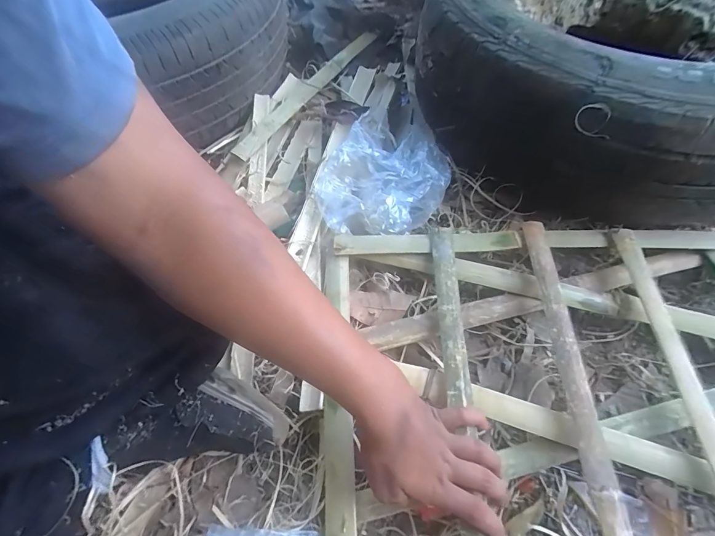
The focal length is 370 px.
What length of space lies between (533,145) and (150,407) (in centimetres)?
50.1

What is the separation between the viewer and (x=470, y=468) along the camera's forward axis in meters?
0.321

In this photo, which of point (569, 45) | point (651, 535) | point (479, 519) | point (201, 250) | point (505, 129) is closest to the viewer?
point (201, 250)

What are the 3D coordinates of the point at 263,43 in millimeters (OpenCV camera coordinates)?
(-149, -355, 581)

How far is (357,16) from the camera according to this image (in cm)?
81.3

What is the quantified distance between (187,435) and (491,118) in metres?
0.493

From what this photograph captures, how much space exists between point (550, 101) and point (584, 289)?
224 mm

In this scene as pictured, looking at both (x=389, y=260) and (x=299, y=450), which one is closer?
(x=299, y=450)

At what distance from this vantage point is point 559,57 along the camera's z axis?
397mm

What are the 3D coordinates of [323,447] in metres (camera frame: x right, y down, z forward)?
(-0.034, 0.176, 0.362)

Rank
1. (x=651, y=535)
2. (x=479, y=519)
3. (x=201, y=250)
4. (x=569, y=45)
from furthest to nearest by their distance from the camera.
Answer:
(x=569, y=45) > (x=651, y=535) > (x=479, y=519) > (x=201, y=250)

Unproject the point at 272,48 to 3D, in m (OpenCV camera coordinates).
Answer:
(-0.142, -0.368, 0.617)

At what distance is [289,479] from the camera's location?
1.224 feet

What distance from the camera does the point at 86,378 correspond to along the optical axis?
276 mm

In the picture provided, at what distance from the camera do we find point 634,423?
1.201 feet

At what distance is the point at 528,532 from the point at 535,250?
0.956 feet

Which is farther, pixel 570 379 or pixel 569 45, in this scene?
pixel 569 45

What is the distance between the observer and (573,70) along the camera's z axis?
0.394m

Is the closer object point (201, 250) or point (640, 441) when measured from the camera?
point (201, 250)

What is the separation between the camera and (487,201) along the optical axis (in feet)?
1.753

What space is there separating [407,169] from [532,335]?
0.260m

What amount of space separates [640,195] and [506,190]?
15.2 centimetres

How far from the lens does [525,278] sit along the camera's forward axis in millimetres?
444
